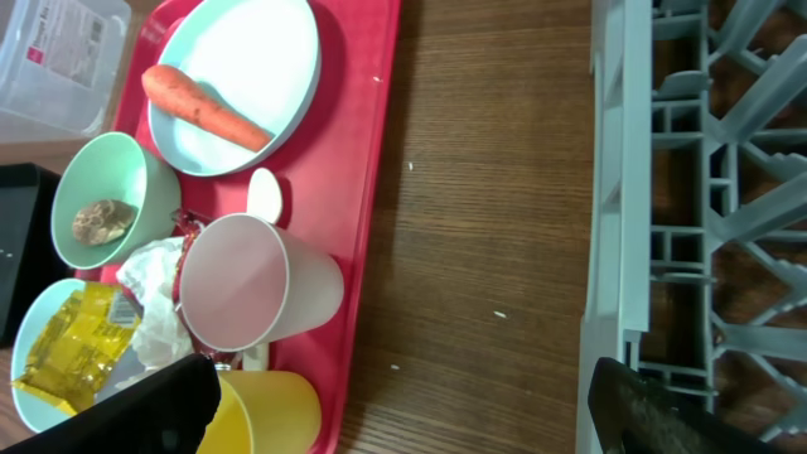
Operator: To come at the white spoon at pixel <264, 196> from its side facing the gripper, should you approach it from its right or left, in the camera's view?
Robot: Right.
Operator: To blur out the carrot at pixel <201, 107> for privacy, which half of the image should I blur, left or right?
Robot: Left.
